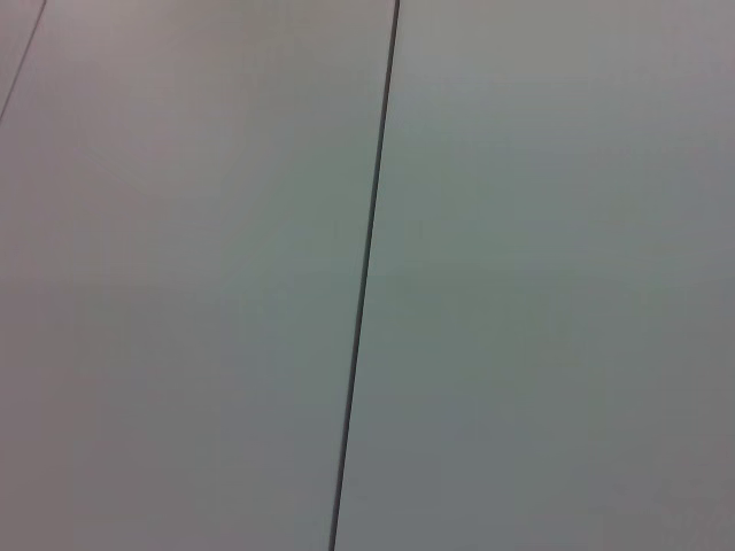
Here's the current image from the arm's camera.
farther one between pixel (462,405) and pixel (6,276)	pixel (6,276)
direct distance pixel (191,132)–pixel (90,61) (metres)	0.14
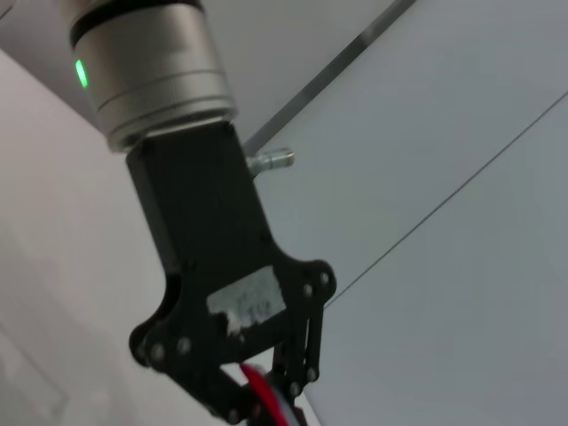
farther one between pixel (452,93) and pixel (207,277)	pixel (452,93)
direct distance pixel (215,322)–pixel (348,55) (metres)	0.70
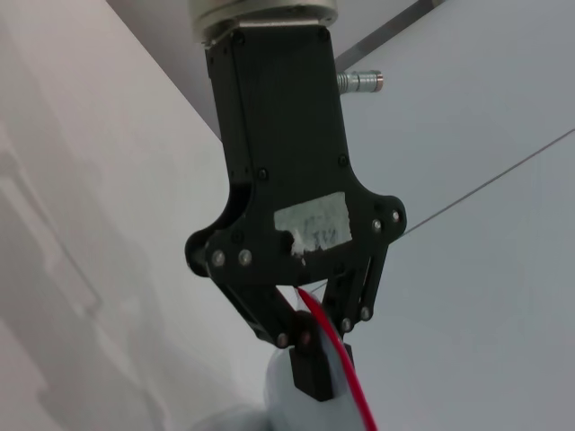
farther one between pixel (23,120) and pixel (510,376)	pixel (510,376)
direct distance pixel (223,344)–pixel (170,338) (metres)	0.06
